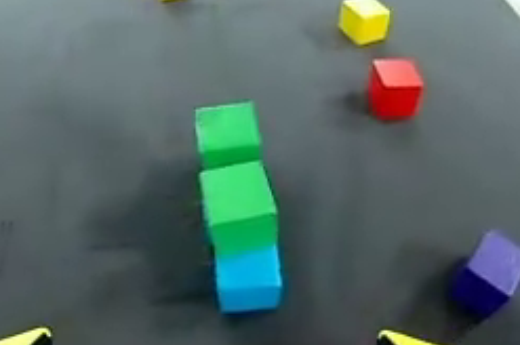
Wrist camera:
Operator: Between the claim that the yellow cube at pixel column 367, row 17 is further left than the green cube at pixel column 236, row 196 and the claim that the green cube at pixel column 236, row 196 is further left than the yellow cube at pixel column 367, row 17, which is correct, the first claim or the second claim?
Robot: The second claim
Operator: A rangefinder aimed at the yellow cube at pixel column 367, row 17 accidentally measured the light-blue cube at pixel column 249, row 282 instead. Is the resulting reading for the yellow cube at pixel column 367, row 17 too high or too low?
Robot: Too low
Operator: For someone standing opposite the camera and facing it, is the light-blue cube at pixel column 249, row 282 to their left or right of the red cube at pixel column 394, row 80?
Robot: Right
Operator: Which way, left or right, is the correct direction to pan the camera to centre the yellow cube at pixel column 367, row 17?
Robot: Right
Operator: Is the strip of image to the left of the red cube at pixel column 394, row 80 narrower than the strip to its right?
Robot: No
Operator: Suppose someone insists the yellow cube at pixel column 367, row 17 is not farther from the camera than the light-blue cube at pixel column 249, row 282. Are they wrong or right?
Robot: Wrong
